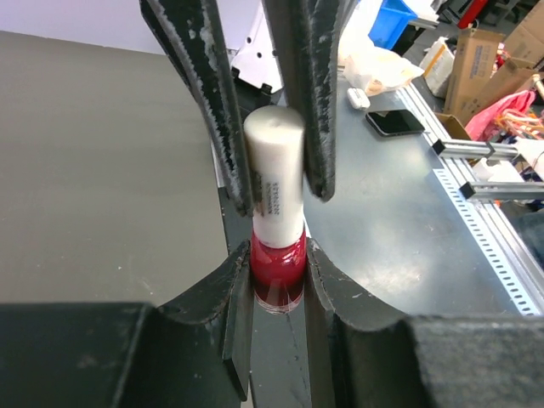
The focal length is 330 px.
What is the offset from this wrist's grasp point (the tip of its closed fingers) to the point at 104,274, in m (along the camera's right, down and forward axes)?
(-0.199, 0.062, 0.233)

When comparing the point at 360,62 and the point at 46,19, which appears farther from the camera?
the point at 360,62

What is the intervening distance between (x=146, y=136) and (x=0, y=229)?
0.230 m

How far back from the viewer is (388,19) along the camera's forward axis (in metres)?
1.070

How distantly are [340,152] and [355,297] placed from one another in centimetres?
58.1

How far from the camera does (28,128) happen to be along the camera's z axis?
1.525 feet

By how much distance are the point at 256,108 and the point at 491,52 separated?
2634 mm

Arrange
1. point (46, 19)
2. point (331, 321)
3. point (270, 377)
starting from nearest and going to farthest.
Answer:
point (331, 321) < point (270, 377) < point (46, 19)

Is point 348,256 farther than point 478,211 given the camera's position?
No

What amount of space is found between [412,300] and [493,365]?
51.0 cm

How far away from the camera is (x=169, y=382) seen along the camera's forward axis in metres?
0.048

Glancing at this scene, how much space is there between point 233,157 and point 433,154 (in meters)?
0.761

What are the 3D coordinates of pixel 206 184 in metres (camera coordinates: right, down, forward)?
(-0.106, -0.030, 0.503)

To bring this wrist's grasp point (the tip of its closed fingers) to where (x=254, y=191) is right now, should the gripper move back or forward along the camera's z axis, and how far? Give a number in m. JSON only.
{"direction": "back", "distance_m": 0.057}

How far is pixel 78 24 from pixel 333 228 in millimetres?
582

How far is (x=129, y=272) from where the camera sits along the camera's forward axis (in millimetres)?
393

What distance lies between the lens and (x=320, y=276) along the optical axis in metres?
0.100

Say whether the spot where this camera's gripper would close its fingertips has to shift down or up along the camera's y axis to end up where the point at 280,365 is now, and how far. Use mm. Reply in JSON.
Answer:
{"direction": "down", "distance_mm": 166}

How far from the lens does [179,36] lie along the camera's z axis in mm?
64

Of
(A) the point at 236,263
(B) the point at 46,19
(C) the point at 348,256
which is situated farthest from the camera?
(B) the point at 46,19

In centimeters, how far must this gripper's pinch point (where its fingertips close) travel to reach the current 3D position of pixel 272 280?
3.8

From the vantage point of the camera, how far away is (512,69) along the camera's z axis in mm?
2118

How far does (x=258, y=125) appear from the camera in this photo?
3.14 inches

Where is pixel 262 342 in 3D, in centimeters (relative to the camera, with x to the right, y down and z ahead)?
(-1.7, 16.2, 38.9)

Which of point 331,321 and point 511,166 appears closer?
point 331,321

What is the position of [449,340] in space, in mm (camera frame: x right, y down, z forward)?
(16, 13, 31)

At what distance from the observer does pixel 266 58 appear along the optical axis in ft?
1.356
